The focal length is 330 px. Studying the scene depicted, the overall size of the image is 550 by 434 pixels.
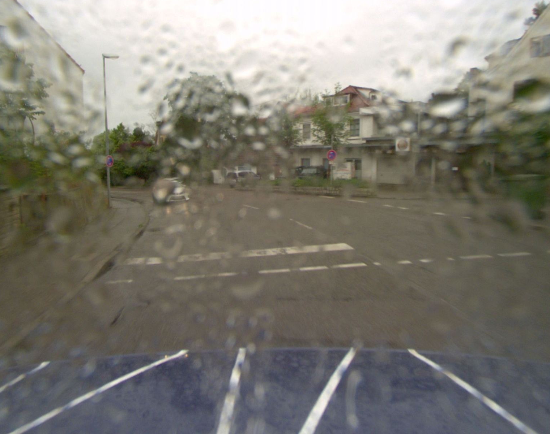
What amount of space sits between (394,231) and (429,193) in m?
17.4

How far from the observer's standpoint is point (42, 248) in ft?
23.8

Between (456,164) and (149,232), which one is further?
(456,164)

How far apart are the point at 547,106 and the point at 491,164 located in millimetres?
4930

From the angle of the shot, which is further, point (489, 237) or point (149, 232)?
point (149, 232)

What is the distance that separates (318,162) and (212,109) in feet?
67.9

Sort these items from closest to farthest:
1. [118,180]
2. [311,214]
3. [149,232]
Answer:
[149,232] < [311,214] < [118,180]

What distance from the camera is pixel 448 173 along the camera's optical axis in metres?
25.3

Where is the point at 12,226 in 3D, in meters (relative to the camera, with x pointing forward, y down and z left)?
(6.09, 0.20, 5.22)

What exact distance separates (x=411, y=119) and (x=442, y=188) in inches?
256

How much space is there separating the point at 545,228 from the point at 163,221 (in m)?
12.0

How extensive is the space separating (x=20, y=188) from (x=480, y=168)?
84.3 ft

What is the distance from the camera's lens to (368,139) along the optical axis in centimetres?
2965

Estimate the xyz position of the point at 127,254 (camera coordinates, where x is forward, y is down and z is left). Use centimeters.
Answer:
(750, 87, 348)

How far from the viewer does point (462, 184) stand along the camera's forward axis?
24849 mm

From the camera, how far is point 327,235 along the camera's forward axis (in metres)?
9.62

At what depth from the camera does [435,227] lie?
33.2 ft

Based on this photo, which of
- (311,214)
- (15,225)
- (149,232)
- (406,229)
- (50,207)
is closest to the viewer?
(15,225)

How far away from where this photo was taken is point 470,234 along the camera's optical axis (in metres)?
8.85

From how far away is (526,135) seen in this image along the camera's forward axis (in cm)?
1885

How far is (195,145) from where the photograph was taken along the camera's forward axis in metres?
43.5

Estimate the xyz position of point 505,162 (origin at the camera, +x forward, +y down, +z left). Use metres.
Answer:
(23.00, -3.71, -15.01)

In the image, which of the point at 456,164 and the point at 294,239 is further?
the point at 456,164
